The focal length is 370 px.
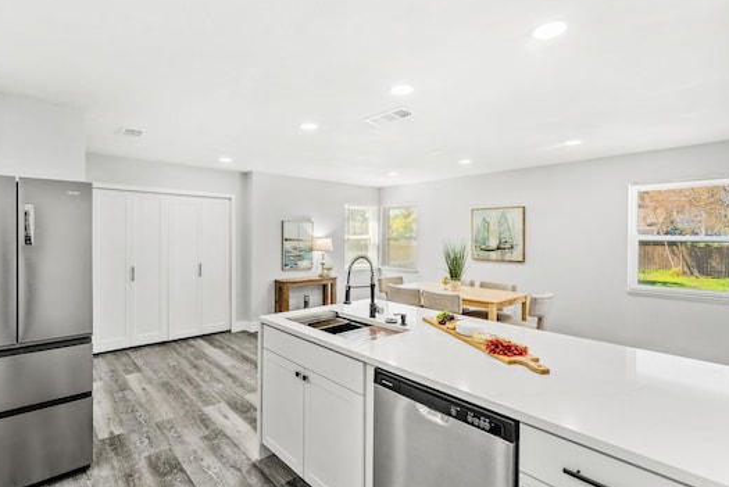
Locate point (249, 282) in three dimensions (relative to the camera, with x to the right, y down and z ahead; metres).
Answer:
(-1.79, 0.59, 5.64)

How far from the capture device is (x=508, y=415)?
134 cm

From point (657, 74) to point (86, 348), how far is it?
13.1 feet

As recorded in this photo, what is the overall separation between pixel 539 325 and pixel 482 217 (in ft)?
7.00

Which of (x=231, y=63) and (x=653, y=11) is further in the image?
(x=231, y=63)

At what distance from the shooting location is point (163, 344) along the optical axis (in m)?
4.91

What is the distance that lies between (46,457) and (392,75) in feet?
10.3

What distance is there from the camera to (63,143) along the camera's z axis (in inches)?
105

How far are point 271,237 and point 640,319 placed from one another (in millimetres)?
4983

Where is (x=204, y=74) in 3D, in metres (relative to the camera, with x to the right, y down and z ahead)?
(-1.01, -1.07, 2.25)

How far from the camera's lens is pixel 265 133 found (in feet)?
11.8

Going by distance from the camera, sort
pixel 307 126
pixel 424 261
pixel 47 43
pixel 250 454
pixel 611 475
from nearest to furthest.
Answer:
1. pixel 611 475
2. pixel 47 43
3. pixel 250 454
4. pixel 307 126
5. pixel 424 261

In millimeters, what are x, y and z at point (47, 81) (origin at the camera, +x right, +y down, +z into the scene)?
(-2060, -1057, 2242)

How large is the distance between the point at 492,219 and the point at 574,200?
3.81ft

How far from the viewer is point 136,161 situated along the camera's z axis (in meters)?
4.63

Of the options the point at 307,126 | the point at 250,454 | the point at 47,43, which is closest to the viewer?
the point at 47,43

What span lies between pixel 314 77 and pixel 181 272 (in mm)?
3868

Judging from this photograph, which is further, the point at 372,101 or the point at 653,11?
the point at 372,101

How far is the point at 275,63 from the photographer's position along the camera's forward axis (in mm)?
2130

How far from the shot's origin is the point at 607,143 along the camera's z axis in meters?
4.24

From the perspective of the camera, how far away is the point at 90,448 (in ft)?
7.57

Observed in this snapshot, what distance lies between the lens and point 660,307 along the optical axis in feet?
15.2

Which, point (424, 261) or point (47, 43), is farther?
point (424, 261)
